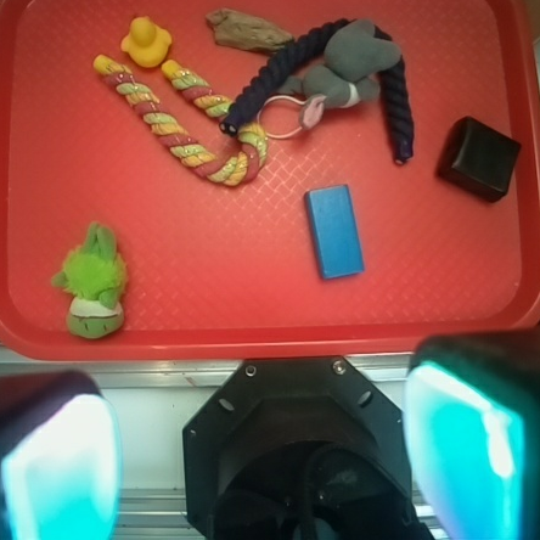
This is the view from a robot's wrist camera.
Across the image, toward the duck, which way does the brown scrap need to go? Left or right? left
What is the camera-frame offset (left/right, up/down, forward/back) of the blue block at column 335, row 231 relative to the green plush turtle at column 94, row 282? 162 mm right, 35 mm up and 15 mm forward
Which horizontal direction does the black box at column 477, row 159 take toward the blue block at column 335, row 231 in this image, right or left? left
